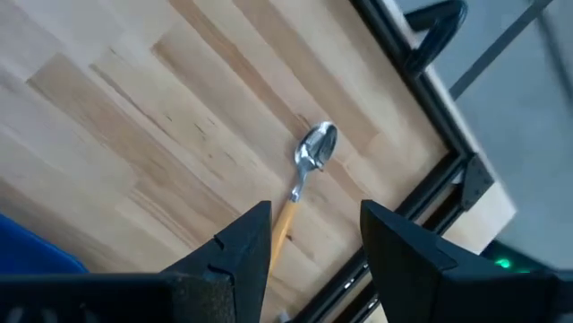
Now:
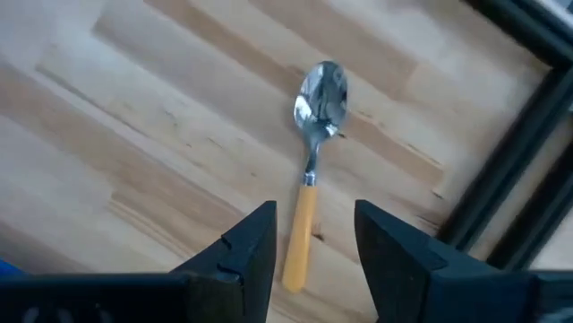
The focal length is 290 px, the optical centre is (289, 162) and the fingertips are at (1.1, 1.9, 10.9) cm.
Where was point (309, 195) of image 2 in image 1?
[291, 209]
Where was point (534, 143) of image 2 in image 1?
[430, 197]
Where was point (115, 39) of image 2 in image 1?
[171, 62]
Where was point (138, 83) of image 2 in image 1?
[181, 101]
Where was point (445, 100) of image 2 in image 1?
[388, 160]
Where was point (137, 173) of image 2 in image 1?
[161, 170]
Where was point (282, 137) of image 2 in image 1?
[281, 163]
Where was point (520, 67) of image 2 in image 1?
[433, 147]
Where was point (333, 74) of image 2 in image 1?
[331, 134]
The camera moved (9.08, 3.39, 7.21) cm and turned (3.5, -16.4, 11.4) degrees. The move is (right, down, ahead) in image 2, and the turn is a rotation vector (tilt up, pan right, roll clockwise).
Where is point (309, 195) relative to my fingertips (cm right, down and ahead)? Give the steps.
In image 1: (291, 209)
Lens distortion: small
Without the rotation = (291, 209) rotated by (-3.5, 16.4, -11.4) degrees = (388, 220)
Disparity in x = 388 - 309 = 79 px
Pixels from centre = 388 - 289 = 99 px
Depth = (focal length × move right - pixels from centre × move ahead) / disparity = (290 × 9.08 - 99 × 7.21) / 79 = (2633.2 - 713.79) / 79 = 1919.41 / 79 = 24.3 cm
Right of the camera = (x - centre x) × depth / focal length = (309 - 289) × 24.3 / 290 = 1.7 cm
Down from the camera = (y - centre y) × depth / focal length = (195 - 162) × 24.3 / 290 = 2.8 cm
Offset = (right, down, depth) - fingertips = (1.7, 2.8, 24.3) - (1.1, 1.9, 10.9) = (0.6, 0.9, 13.4) cm
Is that point where the fingertips would close? no
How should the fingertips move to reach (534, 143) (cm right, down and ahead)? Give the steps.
In image 1: (430, 197)
Lens distortion: small
Without the rotation = (430, 197) rotated by (-3.5, 16.4, -11.4) degrees = (562, 180)
Disparity in y = 180 - 143 = 37 px
Pixels from centre = 180 - 162 = 18 px
Depth = (focal length × move down - pixels from centre × move ahead) / disparity = (290 × 3.39 - 18 × 7.21) / 37 = (983.1 - 129.78) / 37 = 853.32 / 37 = 23.1 cm
Right of the camera ≈ 19.8 cm
Down from the camera ≈ -1.6 cm
Offset = (right, down, depth) - fingertips = (19.8, -1.6, 23.1) - (1.1, 1.9, 10.9) = (18.7, -3.5, 12.2) cm
Is that point where the fingertips would close? no
